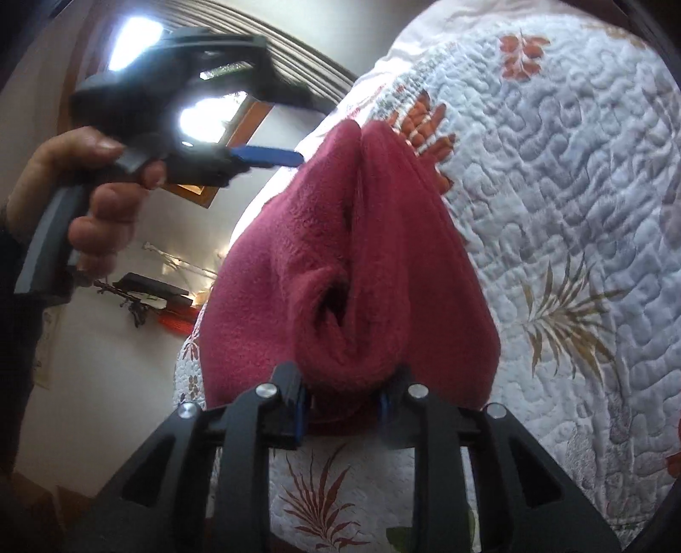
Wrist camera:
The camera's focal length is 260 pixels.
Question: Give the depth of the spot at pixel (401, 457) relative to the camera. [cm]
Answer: 14.6 centimetres

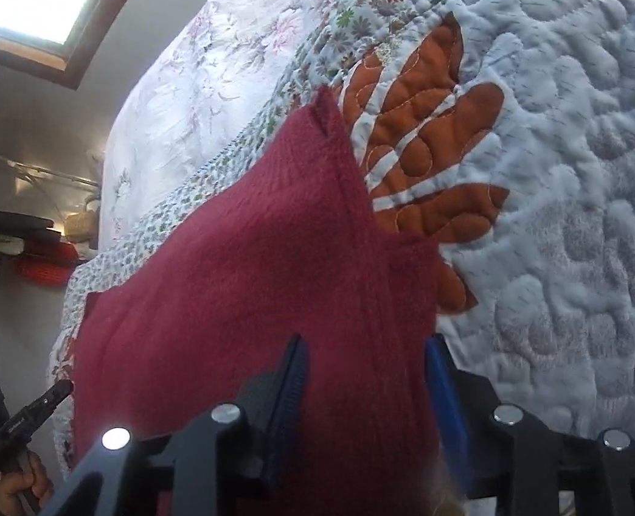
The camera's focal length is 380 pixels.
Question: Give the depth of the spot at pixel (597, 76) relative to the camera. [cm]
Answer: 10.0 centimetres

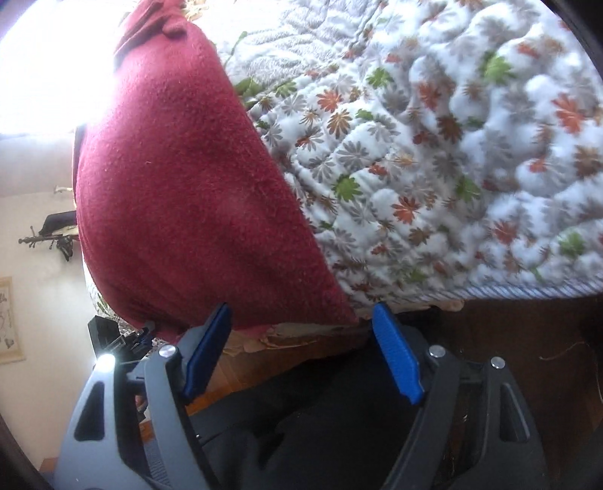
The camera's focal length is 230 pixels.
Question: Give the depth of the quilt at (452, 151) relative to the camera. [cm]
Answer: 9.0 centimetres

